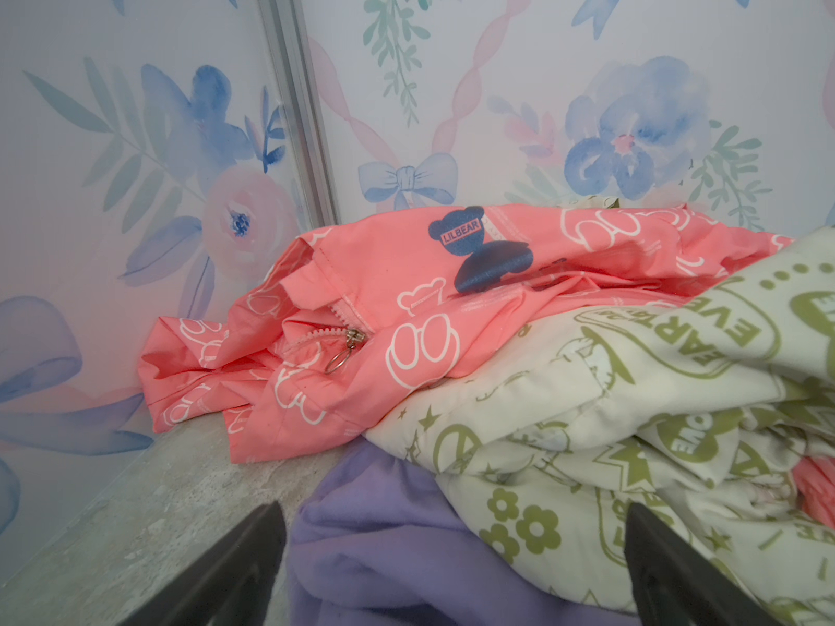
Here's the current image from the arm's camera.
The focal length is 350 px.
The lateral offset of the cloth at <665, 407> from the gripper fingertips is 7.1 cm to the right.
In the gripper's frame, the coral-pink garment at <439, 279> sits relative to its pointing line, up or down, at 1.3 cm up.
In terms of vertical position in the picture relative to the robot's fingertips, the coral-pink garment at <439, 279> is further up.
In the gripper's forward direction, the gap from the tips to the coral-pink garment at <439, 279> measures 13.8 cm.
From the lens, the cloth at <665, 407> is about 11.4 cm away.
